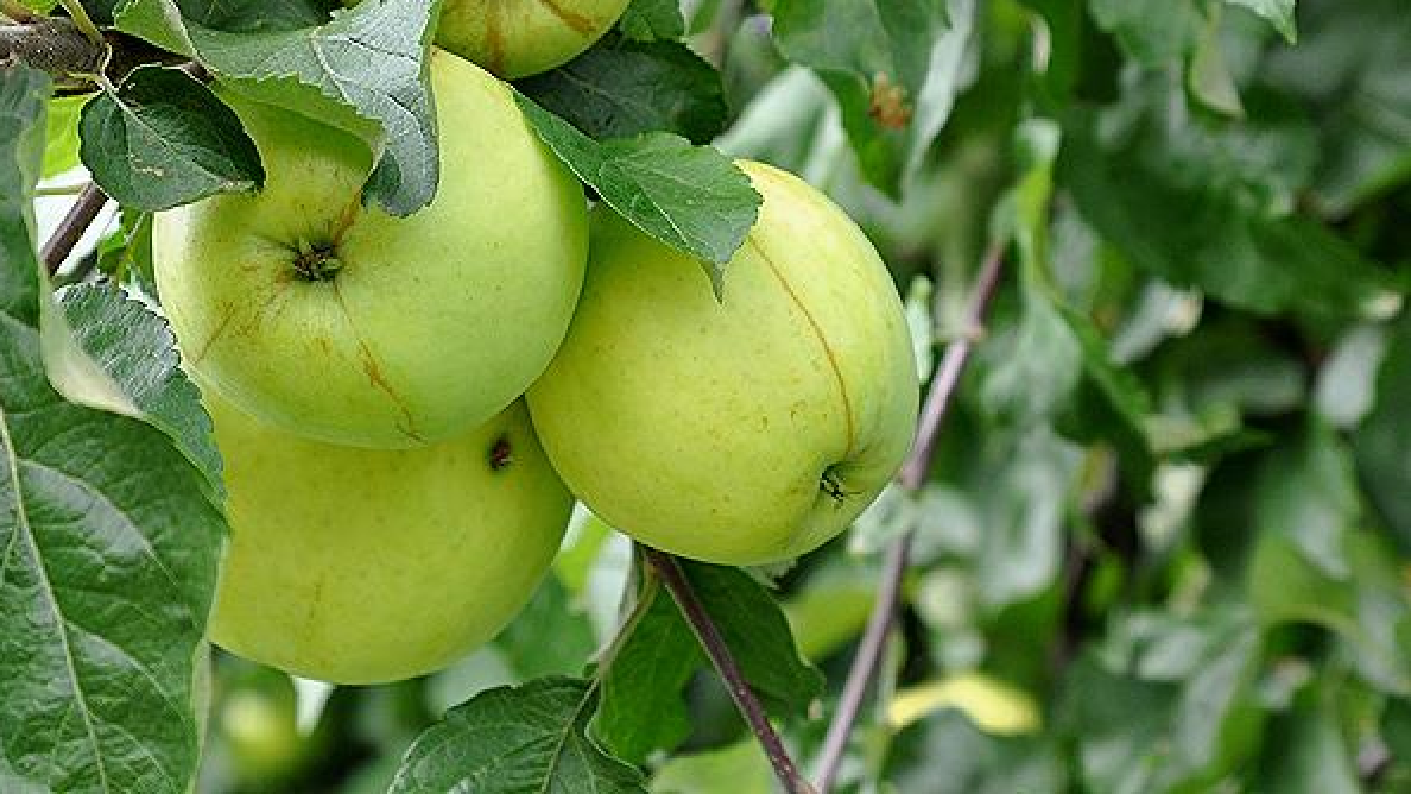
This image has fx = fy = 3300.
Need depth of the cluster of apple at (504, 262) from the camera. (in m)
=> approx. 0.511 m
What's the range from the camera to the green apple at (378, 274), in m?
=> approx. 0.510 m
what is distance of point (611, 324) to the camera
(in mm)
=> approx. 543 mm
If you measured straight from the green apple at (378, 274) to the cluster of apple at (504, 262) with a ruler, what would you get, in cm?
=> approx. 2.0 cm
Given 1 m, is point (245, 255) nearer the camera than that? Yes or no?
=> yes
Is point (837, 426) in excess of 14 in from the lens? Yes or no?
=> yes
